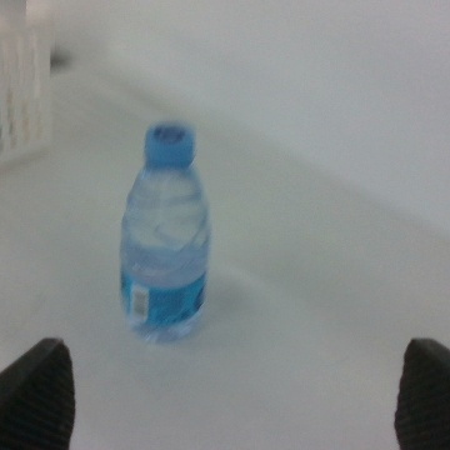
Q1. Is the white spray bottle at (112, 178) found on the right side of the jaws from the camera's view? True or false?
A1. Not in frame

